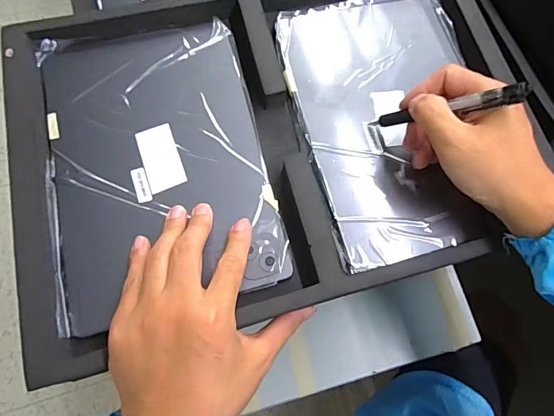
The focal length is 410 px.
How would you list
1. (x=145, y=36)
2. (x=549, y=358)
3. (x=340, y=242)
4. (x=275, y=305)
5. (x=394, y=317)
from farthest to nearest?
(x=549, y=358) > (x=394, y=317) > (x=145, y=36) > (x=340, y=242) > (x=275, y=305)

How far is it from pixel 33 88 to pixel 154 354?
254mm

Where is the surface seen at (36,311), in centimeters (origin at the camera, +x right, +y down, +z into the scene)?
(-16.6, 7.2, 30.5)

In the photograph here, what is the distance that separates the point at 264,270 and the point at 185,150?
0.124 meters

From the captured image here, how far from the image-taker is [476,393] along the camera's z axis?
55.6 centimetres

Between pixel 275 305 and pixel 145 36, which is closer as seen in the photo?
pixel 275 305

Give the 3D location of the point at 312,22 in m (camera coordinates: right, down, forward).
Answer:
(0.036, -0.186, 0.408)

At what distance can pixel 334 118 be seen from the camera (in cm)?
37.1

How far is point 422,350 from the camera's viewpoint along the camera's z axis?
0.515m

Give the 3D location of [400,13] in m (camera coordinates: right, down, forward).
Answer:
(0.128, -0.200, 0.413)

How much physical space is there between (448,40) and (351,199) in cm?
19.6

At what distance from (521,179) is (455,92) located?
80 mm

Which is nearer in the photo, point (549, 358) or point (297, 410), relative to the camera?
point (549, 358)

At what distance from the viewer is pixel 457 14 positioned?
395mm

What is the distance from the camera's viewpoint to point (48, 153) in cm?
35.5

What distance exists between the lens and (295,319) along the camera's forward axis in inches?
12.81

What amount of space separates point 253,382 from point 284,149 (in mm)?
191

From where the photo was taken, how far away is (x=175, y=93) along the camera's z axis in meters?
0.376

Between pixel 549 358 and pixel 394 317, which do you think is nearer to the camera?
pixel 394 317

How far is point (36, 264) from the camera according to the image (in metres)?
0.316

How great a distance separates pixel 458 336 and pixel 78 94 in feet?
1.664

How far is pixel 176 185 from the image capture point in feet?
1.146

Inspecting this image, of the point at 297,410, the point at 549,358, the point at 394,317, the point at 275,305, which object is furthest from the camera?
the point at 297,410
